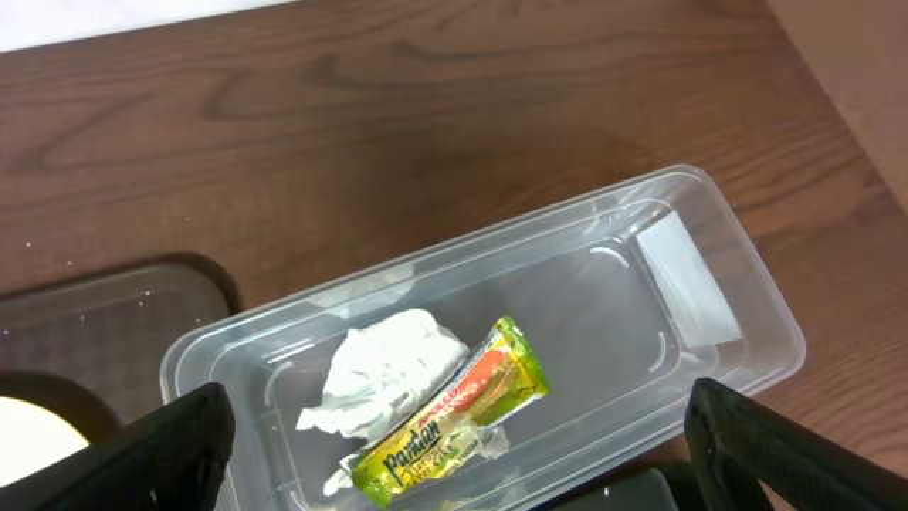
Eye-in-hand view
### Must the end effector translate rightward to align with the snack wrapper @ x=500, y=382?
yes

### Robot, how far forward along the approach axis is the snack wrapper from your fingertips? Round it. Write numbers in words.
fifteen centimetres

